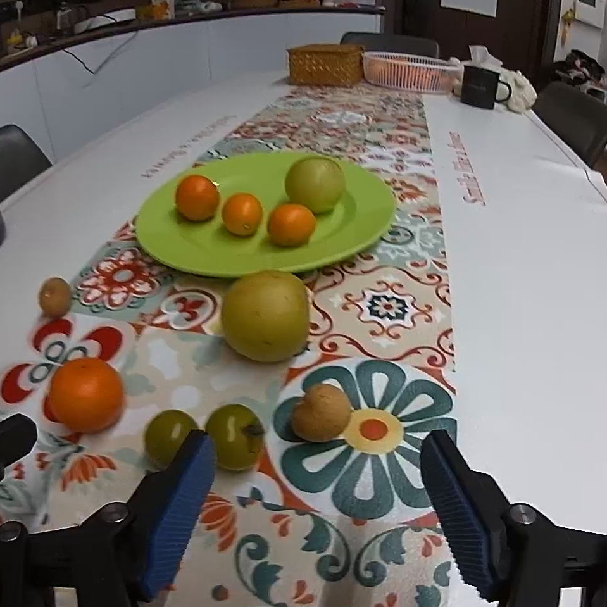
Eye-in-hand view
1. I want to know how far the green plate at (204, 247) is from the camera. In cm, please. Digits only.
28.8
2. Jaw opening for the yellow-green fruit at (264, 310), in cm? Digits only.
4.5
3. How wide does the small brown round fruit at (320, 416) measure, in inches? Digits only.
0.9
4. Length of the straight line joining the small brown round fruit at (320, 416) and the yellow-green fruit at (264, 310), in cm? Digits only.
5.7
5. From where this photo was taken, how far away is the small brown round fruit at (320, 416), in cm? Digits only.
16.9
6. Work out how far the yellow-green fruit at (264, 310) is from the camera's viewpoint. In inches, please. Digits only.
7.4
